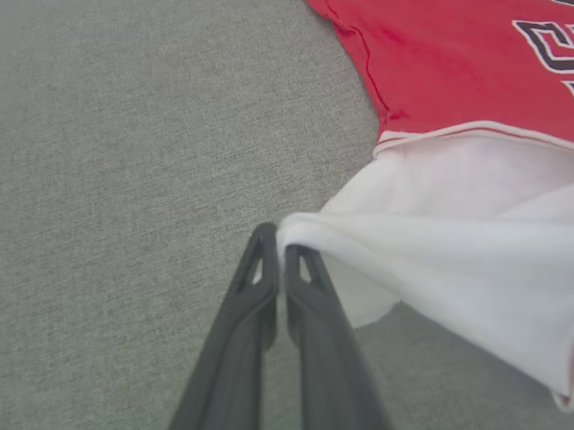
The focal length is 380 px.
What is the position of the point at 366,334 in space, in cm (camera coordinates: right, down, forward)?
(3.1, 4.7, 14.8)

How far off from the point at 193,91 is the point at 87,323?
13.1 centimetres

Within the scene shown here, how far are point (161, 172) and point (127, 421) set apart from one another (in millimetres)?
110

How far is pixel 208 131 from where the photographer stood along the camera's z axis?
0.652 ft

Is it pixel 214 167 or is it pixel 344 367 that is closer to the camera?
pixel 344 367

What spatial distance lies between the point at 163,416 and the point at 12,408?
64mm

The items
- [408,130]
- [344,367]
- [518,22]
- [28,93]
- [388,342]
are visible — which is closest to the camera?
[344,367]

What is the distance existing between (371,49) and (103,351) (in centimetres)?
19.7

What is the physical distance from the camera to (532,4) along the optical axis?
0.209 metres

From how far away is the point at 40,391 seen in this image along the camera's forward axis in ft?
0.507

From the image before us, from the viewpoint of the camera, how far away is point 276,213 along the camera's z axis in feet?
0.564

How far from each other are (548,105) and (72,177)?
24.2 centimetres

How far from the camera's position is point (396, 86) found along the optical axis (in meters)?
0.190

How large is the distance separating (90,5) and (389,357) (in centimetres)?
32.0

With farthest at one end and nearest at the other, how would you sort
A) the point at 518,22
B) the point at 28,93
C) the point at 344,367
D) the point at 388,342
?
the point at 28,93 > the point at 518,22 > the point at 388,342 > the point at 344,367

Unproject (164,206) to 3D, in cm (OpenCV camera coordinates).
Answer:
(-5.8, -0.4, 18.2)

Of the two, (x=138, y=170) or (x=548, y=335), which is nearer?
(x=548, y=335)

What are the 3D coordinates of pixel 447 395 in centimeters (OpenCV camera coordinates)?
(5.9, 6.6, 13.7)

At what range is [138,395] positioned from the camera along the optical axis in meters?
0.149

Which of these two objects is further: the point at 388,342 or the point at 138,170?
the point at 138,170

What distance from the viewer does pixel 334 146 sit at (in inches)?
7.20

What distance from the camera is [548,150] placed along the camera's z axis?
0.143 m

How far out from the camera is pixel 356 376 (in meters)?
0.062
